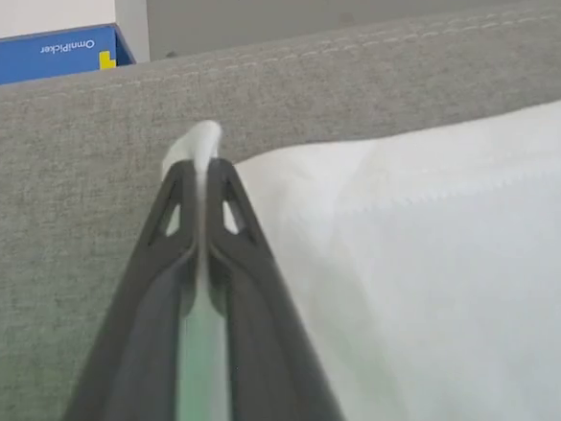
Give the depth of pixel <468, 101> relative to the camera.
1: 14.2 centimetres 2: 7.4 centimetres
1
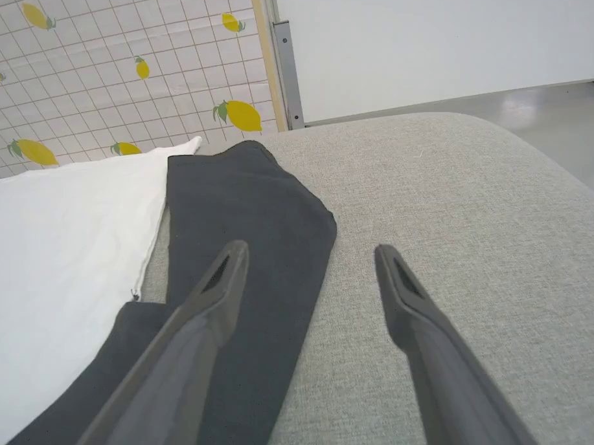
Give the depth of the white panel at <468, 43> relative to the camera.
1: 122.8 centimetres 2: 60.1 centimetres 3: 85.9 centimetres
3
